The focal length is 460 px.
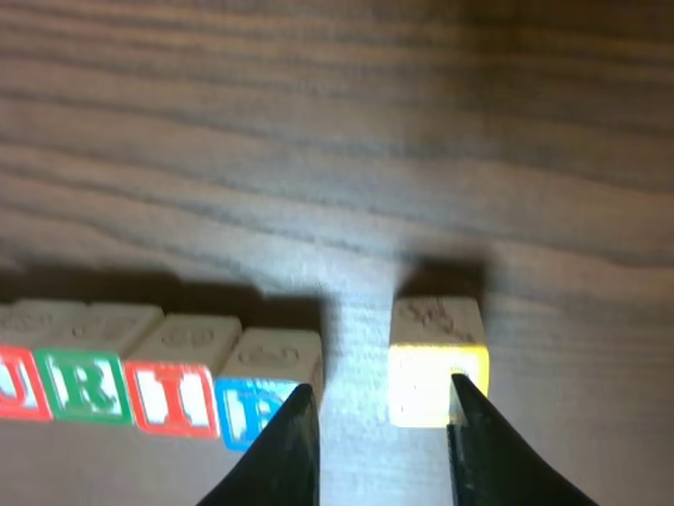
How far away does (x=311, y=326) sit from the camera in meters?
0.172

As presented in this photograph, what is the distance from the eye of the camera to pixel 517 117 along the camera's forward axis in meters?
0.132

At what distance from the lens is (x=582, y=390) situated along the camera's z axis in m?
0.164

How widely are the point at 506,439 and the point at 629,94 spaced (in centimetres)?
11.2

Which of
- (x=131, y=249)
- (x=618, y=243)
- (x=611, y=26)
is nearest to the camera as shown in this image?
(x=611, y=26)

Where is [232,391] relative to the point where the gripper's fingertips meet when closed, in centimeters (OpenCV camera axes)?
(-4.0, 1.0, 5.6)

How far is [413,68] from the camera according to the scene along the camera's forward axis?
132 millimetres

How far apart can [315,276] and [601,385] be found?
0.114m

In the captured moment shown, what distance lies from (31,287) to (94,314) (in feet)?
0.102

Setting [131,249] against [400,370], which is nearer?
[400,370]

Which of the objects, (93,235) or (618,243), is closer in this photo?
(618,243)

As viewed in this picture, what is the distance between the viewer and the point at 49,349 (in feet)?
0.516

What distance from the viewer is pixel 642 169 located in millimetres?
132

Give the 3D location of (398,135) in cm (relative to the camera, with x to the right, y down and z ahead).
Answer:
(1.9, -3.6, 14.0)

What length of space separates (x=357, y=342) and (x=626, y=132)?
0.113 metres

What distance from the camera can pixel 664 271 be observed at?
142mm

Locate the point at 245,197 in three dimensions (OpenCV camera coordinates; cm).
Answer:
(-3.1, -1.9, 15.6)

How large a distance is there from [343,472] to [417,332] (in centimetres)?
9.4

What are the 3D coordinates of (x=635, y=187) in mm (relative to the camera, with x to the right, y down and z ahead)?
(93, -20, 134)

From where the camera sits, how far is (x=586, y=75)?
125 millimetres

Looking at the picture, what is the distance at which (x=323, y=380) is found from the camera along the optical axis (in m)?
0.179

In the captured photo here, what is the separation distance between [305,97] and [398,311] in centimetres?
7.5

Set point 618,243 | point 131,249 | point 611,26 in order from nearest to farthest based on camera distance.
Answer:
1. point 611,26
2. point 618,243
3. point 131,249

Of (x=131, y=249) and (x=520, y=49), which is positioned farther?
(x=131, y=249)

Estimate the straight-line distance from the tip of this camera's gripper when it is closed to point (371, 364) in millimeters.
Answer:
80

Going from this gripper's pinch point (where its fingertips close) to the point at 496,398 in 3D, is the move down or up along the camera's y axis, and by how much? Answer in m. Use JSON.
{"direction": "down", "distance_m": 0.022}

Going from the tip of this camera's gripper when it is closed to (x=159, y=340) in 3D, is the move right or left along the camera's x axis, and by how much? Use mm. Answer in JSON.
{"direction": "left", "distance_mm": 68}
